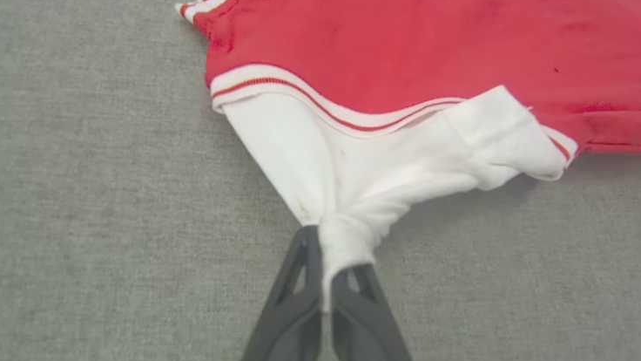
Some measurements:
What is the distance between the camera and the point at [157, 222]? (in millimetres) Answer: Depth: 169 mm.
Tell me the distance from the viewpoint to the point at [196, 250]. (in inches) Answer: The camera is 6.5 in from the point at [196, 250].
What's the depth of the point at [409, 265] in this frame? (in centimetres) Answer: Roughly 17.9 cm.
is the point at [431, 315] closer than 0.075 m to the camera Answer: Nope.
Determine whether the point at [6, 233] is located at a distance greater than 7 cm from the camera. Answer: Yep.
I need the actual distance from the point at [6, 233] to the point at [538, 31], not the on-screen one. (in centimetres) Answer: Estimated: 31.6 cm.
